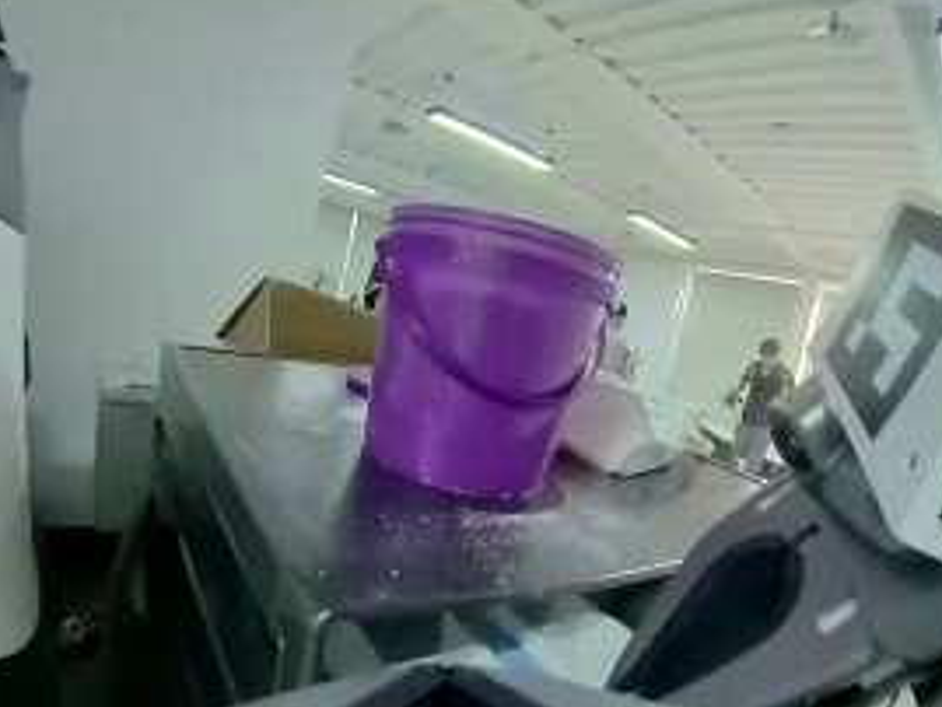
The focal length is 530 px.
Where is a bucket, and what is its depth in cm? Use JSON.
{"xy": [495, 306], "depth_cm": 29.1}
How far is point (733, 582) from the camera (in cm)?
17.0
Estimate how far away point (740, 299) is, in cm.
451.4
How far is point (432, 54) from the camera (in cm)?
300.6
